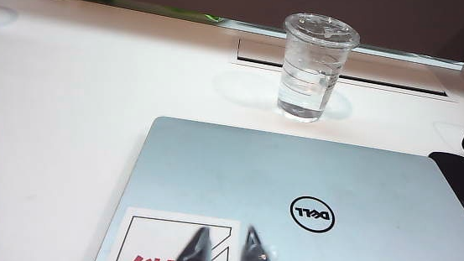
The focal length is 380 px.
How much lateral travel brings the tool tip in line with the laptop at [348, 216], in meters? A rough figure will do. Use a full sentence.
Measured sideways from the fingers, the position of the laptop at [348, 216] is 0.08 meters right.
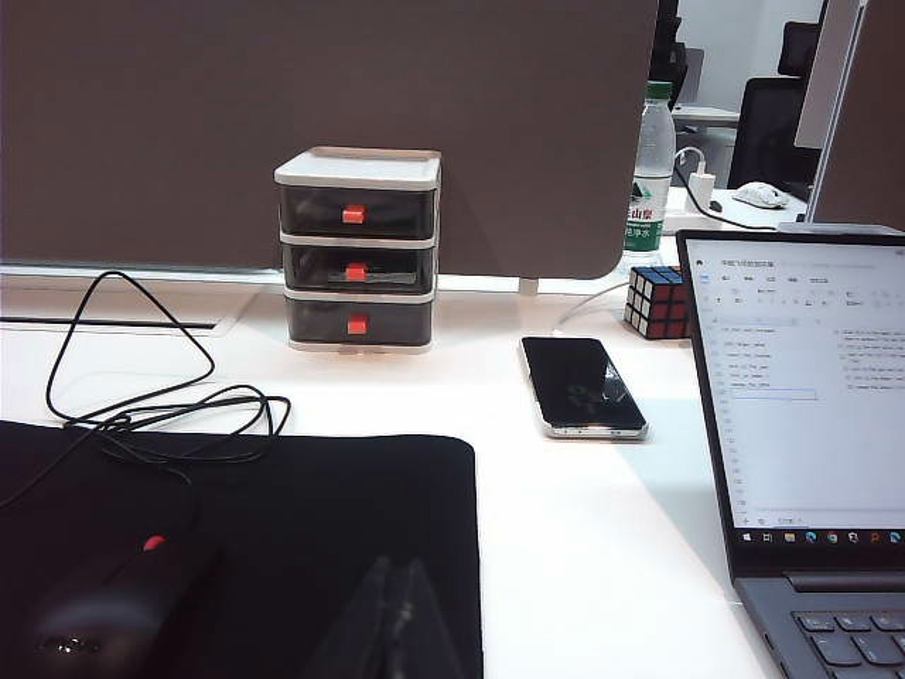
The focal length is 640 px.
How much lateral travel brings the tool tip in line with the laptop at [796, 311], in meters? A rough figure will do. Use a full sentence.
Measured sideways from the fingers, the position of the laptop at [796, 311] is 0.18 meters right.
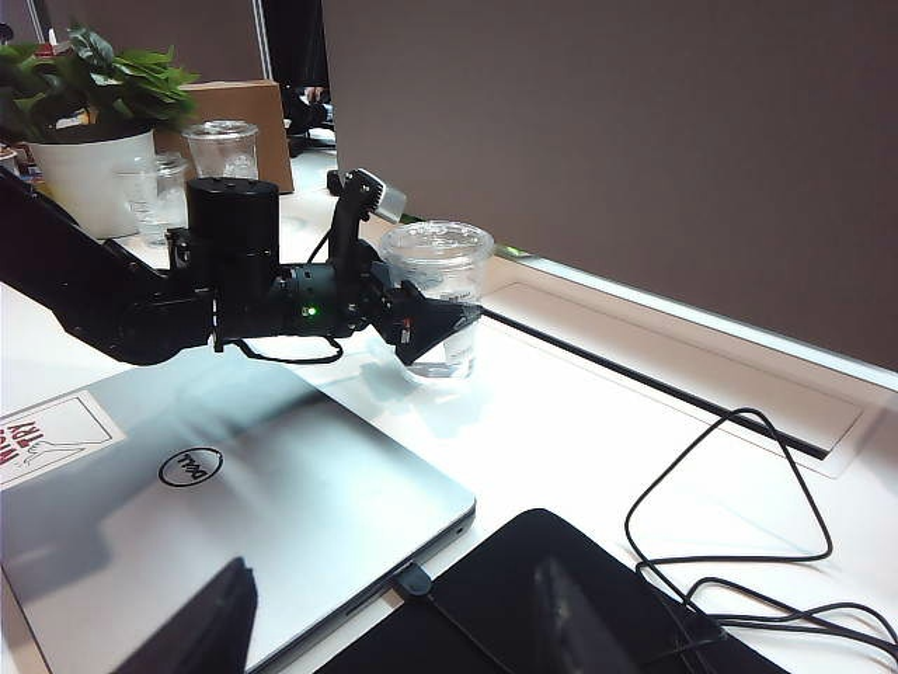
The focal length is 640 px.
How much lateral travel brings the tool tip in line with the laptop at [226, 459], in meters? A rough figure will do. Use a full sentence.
Measured sideways from the fingers, the position of the laptop at [226, 459] is 0.15 meters left.
